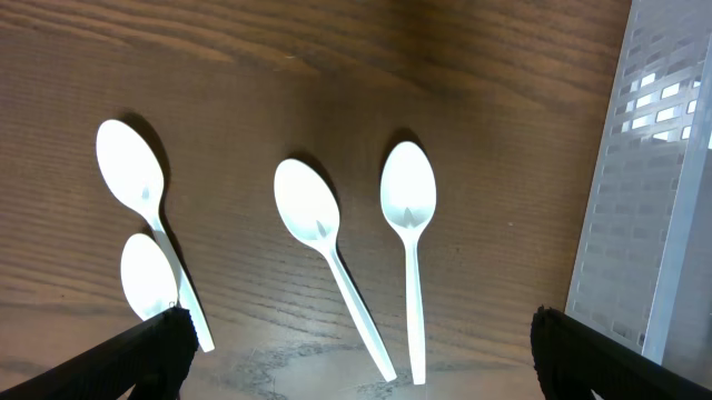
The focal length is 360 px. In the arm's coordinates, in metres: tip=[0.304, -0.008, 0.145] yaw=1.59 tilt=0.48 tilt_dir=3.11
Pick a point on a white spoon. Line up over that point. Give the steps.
White spoon: at (147, 272)
Where the gripper would land: (350, 254)
Error right in the picture ≈ -0.136 m
Error up in the picture ≈ -0.013 m
Picture right, in the arm's axes = (cos(yaw), sin(yaw)) = (cos(1.59), sin(1.59)) = (-0.019, 1.000)
Picture up, in the arm's axes = (-sin(yaw), cos(yaw)) = (-1.000, -0.019)
Move = error right * picture right + error up * picture up = -0.136 * (-0.019, 1.000) + (-0.013) * (-1.000, -0.019) = (0.016, -0.136) m
Target = tip + move = (0.304, -0.008) + (0.016, -0.136) = (0.320, -0.144) m
Distance to move = sqrt(0.016^2 + (-0.136)^2) = 0.137 m
Lined up to begin with (within 0.02 m)? 0.137 >= 0.02, so no
